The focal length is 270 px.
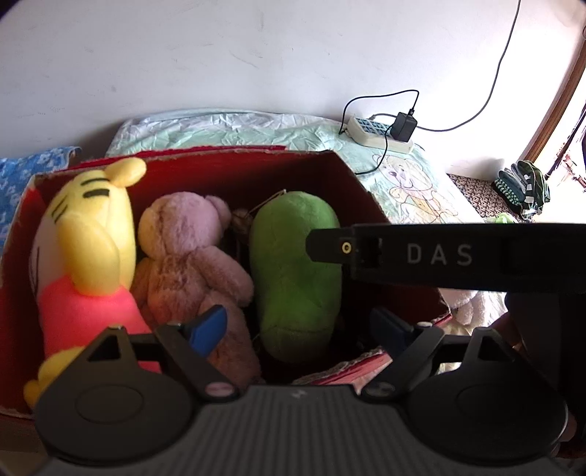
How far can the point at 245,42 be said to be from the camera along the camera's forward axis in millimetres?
423

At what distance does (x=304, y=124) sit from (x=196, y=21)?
328 mm

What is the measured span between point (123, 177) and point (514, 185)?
1366mm

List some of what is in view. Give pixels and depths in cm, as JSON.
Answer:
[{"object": "red box", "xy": [339, 174], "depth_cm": 24.6}]

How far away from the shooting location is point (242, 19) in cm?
37.9

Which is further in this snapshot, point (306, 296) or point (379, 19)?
point (379, 19)

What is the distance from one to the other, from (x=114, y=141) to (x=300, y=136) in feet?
1.210

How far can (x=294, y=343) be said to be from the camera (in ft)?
0.544

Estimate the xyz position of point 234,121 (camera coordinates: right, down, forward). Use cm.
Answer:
(-14.0, -25.2, 51.0)

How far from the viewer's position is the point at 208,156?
0.673 ft

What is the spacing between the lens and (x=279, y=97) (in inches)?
21.51

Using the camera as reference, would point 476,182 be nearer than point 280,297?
No

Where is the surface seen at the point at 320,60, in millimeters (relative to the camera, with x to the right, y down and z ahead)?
(40, -400, 501)

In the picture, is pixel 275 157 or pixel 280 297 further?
pixel 275 157

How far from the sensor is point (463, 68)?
584 millimetres

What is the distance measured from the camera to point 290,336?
165mm

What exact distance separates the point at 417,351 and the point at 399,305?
0.414 feet

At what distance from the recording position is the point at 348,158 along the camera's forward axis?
1.723ft
